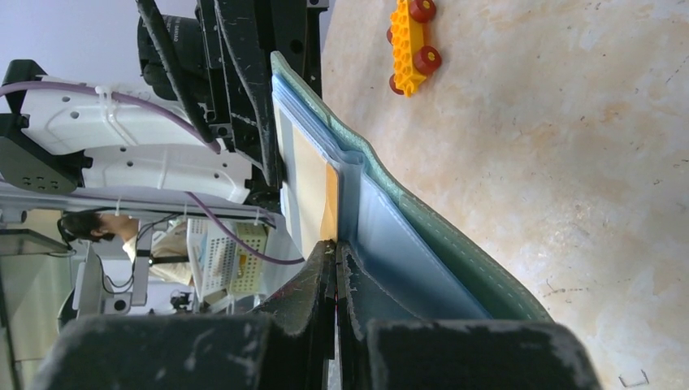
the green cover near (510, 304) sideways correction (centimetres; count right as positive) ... 4
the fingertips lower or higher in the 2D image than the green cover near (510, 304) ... higher
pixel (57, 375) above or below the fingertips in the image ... below
